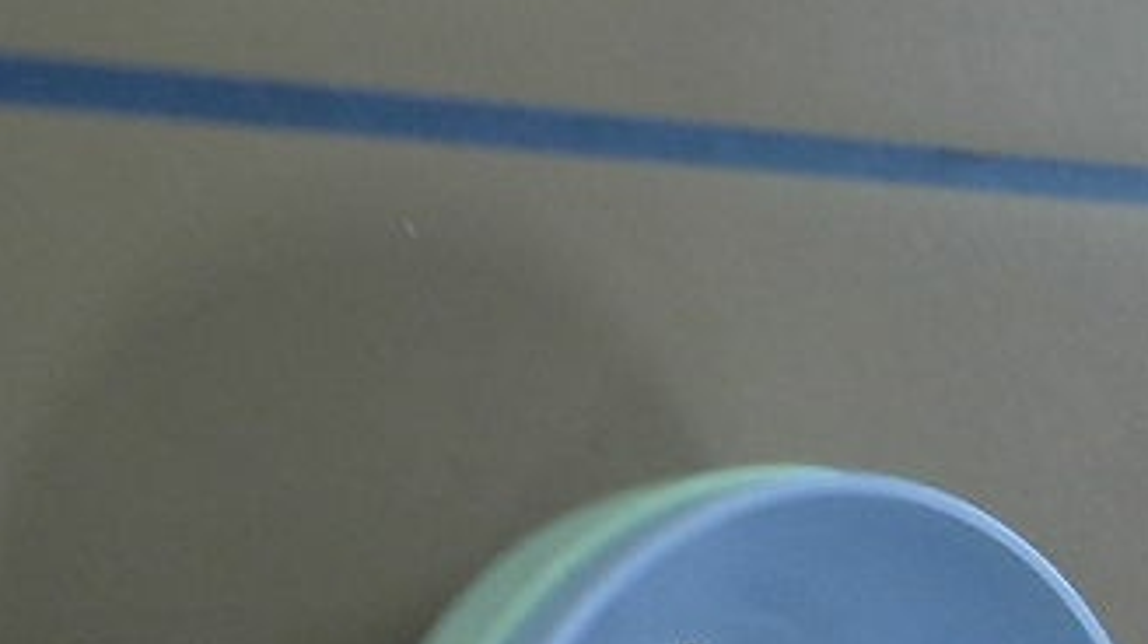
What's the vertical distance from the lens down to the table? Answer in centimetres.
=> The camera is at 30.7cm.
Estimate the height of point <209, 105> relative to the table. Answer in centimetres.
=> It's 0.0cm up.
